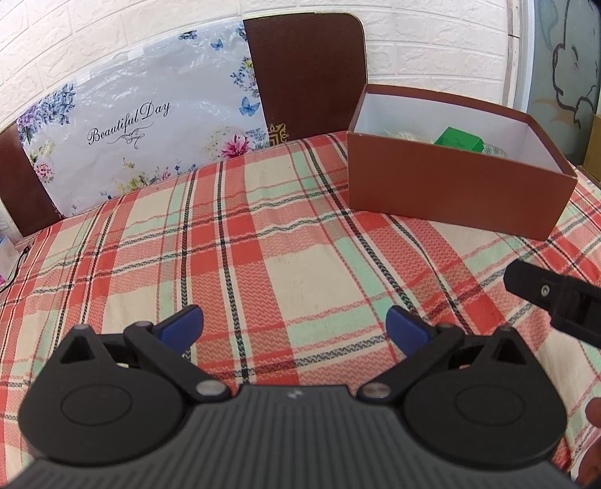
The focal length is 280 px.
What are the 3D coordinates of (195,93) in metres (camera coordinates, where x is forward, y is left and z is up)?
(0.396, 0.159, 0.242)

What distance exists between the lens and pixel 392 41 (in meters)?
0.420

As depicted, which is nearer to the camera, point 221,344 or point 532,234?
point 221,344

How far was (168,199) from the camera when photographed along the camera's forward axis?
39.9 cm

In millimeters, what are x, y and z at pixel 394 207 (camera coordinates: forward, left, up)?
(309, -118, 39)

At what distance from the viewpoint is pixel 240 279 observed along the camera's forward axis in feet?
0.902

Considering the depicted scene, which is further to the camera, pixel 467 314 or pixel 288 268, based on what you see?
pixel 288 268

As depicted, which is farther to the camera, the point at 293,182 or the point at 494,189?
the point at 293,182

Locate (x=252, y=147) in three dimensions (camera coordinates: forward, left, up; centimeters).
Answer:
(48.5, 7.3, 17.1)

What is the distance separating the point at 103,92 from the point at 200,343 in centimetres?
42.6

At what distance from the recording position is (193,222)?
352 millimetres

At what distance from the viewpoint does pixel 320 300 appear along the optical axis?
0.248 meters

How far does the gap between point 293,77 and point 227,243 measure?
310 millimetres

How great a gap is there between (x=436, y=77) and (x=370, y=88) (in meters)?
0.273

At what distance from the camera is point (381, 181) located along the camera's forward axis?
0.286 metres

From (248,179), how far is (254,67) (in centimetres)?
19.5

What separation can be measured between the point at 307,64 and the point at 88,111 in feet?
1.277

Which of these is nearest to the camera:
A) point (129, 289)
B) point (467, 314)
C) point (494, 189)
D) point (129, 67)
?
point (467, 314)

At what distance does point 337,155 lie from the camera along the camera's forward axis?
0.419 meters

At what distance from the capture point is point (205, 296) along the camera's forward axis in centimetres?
26.5

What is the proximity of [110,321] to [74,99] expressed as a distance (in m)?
0.380

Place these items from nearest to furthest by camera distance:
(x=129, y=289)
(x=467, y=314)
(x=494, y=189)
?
(x=467, y=314)
(x=494, y=189)
(x=129, y=289)

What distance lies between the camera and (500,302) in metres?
0.205
